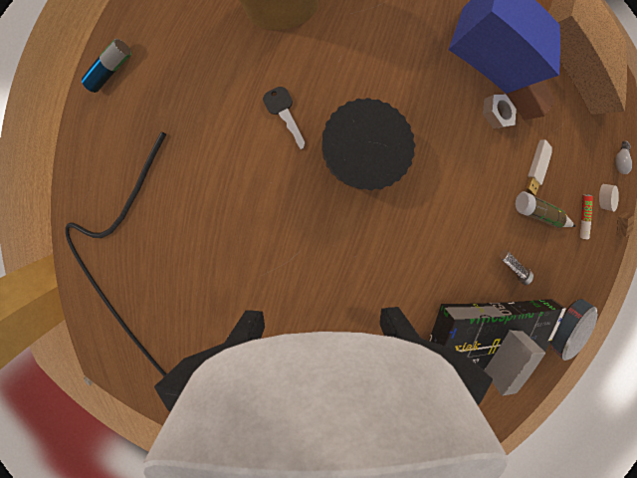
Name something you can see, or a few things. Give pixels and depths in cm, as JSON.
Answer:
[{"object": "block", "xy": [514, 362], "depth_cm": 14.0}, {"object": "bolt", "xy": [517, 267], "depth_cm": 16.1}, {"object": "cap", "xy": [367, 144], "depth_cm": 12.5}, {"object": "nut", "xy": [504, 109], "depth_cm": 13.5}, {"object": "plug", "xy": [538, 166], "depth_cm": 14.1}, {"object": "box", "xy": [494, 325], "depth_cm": 15.8}]

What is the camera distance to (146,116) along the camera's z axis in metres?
0.145

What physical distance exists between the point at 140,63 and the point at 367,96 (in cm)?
20.1

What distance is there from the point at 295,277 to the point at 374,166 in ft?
0.320

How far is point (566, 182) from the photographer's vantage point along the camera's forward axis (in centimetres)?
15.1

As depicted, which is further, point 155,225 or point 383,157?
point 155,225

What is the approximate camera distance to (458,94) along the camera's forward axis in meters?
0.140

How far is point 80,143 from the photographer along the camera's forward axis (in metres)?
0.148

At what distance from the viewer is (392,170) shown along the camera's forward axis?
0.420 feet

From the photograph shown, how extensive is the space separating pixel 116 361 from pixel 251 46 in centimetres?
39.2

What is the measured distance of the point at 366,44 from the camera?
13.3 cm

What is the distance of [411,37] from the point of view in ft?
0.423

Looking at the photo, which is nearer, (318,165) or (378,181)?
(378,181)

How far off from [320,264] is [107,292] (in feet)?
0.771

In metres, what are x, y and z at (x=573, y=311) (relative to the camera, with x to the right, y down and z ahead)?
(0.330, 0.093, 0.175)

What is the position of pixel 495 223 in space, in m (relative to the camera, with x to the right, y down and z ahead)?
(0.148, -0.013, 0.164)

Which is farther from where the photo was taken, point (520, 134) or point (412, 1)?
point (520, 134)

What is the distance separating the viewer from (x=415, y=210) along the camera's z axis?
0.163m
